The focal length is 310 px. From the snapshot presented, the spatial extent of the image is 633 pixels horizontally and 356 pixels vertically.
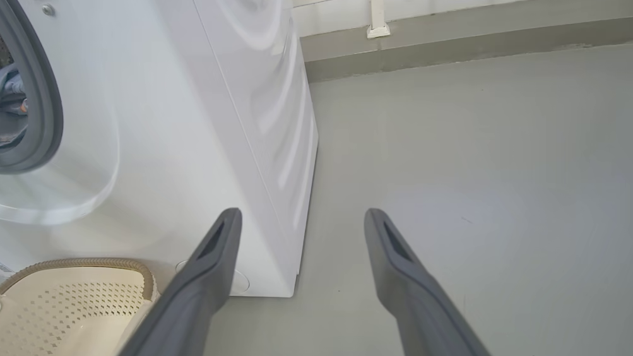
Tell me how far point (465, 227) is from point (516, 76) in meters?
0.526

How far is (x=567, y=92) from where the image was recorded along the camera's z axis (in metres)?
0.694

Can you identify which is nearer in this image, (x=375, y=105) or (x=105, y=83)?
(x=105, y=83)

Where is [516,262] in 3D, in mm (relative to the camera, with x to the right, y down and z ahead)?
(270, 114, 431)

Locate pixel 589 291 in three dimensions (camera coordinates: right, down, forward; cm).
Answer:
(33.0, 13.7, 38.6)

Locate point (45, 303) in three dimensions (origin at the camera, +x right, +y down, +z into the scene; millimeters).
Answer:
(-421, 197, 443)

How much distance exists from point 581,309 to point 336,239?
0.315 metres

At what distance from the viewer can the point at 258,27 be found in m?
0.356

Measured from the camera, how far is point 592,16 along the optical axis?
0.799 meters

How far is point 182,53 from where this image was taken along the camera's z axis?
0.211 metres

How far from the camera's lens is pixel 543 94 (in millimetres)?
706

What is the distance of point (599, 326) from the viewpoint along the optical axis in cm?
35.5

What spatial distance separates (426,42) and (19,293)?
1.021 m

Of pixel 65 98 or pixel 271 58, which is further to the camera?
pixel 271 58

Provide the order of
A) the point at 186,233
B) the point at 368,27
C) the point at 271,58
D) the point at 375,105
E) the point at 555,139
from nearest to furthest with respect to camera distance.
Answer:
the point at 186,233, the point at 271,58, the point at 555,139, the point at 375,105, the point at 368,27

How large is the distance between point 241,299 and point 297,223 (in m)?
0.143

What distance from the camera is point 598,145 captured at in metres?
0.560

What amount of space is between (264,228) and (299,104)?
27.0 centimetres

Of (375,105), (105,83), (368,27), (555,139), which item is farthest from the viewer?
(368,27)

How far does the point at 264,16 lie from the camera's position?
37.6cm

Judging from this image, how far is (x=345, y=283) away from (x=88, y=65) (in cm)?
40.3

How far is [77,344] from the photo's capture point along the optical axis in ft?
1.529

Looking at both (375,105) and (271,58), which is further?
(375,105)
